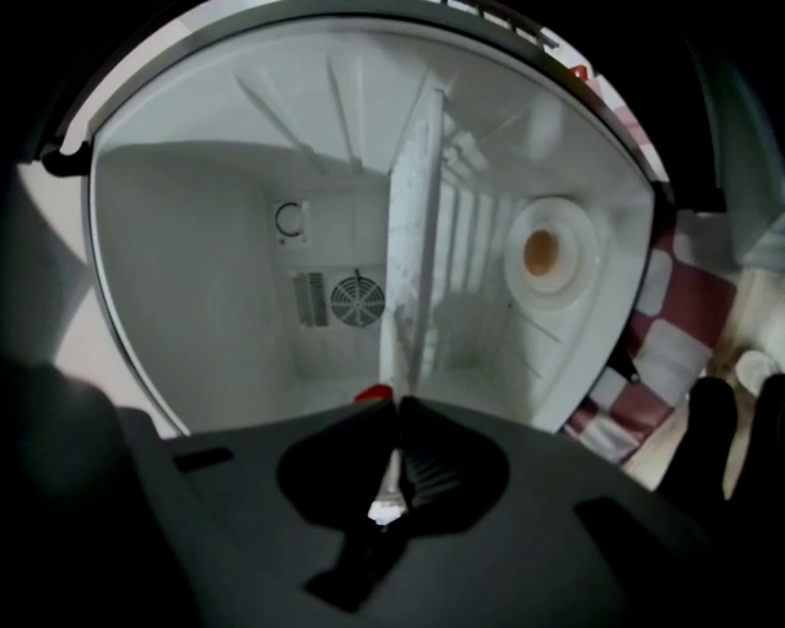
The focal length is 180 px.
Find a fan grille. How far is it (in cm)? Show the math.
Pixel: (358, 297)
Endpoints: (338, 283), (376, 320)
Size in pixels = √((376 − 338)² + (320 − 283)²) = 53 px
Physical size ≈ 7.9 cm
Depth = focal length × physical size ÷ size in pixels = 180 × 7.9 ÷ 53 = 26.8 cm
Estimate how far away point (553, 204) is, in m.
0.164
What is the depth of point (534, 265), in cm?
20.4
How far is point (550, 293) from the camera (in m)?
0.195
